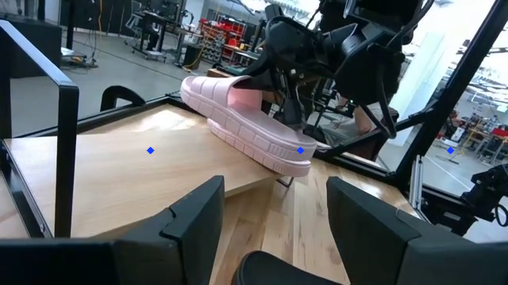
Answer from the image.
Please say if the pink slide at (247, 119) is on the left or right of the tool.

Left

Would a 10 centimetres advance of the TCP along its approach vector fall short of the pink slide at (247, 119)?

Yes

